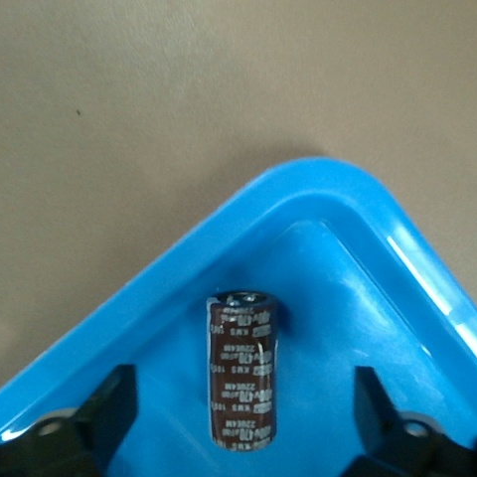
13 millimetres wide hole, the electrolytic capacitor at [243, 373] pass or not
no
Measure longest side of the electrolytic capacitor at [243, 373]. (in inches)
Estimated 2.6 inches.
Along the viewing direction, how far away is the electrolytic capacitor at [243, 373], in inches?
Somewhere near 6.0 inches.
